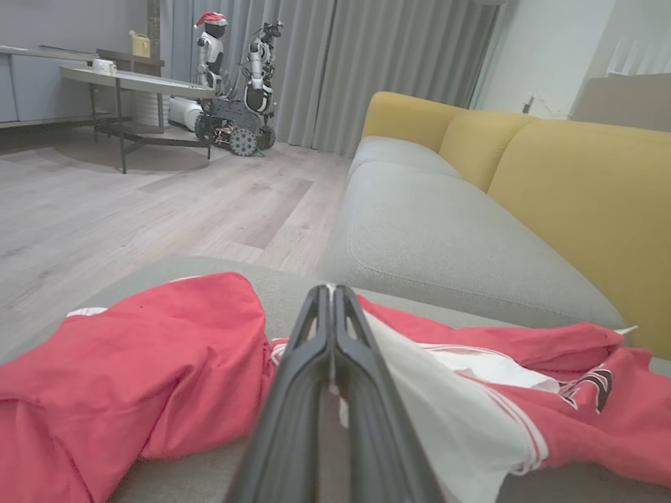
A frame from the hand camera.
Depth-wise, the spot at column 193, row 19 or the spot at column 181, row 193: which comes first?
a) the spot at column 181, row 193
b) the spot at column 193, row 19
a
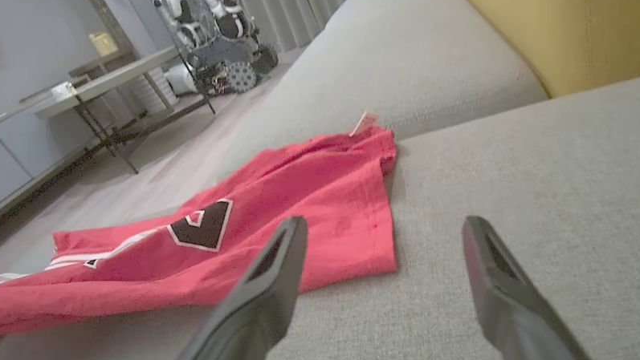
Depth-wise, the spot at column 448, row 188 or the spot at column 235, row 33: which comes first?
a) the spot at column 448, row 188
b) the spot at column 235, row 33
a
